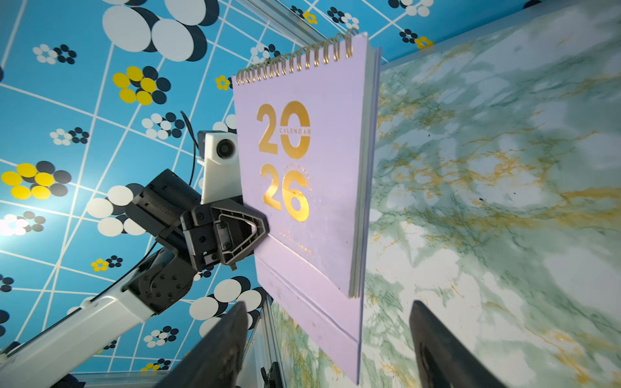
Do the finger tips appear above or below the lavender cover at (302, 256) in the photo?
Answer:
below
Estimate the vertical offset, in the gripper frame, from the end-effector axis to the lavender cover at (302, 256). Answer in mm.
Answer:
down by 32
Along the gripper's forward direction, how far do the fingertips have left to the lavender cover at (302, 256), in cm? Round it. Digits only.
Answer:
7
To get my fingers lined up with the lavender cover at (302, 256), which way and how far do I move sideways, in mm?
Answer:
left by 16
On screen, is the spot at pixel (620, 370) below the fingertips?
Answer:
yes
